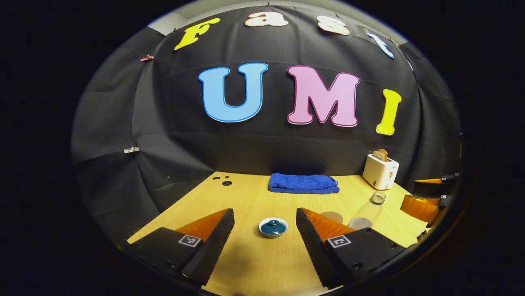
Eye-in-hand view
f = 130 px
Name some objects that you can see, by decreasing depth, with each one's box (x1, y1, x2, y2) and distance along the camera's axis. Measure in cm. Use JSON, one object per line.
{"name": "blue towel", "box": [269, 173, 340, 194], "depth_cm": 64.7}
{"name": "blue letter U", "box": [199, 62, 268, 122], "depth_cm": 57.6}
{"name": "pink letter M", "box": [288, 65, 359, 127], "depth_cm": 50.6}
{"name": "blue lidded bowl", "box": [259, 217, 288, 238], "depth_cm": 30.6}

